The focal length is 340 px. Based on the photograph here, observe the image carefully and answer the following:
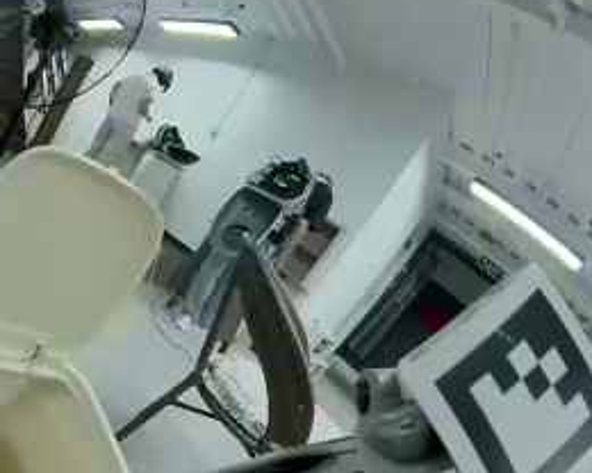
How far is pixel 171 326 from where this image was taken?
205.9 centimetres

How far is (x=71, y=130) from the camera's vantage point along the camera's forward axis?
4.644 m

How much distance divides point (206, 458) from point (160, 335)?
0.933 metres

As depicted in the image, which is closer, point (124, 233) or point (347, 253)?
point (124, 233)

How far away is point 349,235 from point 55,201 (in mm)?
2845

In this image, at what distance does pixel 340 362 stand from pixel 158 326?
379.6 cm

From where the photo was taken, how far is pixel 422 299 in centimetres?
684.1

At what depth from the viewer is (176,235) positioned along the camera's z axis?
3.501 m

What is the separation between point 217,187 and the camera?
3541mm

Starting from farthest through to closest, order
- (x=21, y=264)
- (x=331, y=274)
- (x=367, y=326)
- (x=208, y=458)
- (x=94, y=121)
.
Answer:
1. (x=367, y=326)
2. (x=94, y=121)
3. (x=331, y=274)
4. (x=208, y=458)
5. (x=21, y=264)

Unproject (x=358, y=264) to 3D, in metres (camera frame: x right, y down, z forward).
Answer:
(0.583, 0.251, 3.503)

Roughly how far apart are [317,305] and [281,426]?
2711 mm

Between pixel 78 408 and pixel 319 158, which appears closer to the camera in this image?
pixel 78 408

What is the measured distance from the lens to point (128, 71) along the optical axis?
458.3cm

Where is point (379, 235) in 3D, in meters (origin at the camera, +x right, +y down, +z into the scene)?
(0.756, -0.024, 3.493)

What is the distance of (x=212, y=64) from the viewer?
4134mm

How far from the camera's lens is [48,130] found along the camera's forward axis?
3078mm

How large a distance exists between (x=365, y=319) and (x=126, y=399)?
4829 millimetres

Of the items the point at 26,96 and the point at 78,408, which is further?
the point at 26,96

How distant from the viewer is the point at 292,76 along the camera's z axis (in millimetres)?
3720

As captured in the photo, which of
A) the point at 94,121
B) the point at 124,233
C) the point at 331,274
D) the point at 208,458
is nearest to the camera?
the point at 124,233

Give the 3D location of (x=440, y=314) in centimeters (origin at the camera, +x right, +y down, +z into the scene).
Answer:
(268.5, 126.5, 667.3)

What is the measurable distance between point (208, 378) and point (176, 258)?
247.9 centimetres
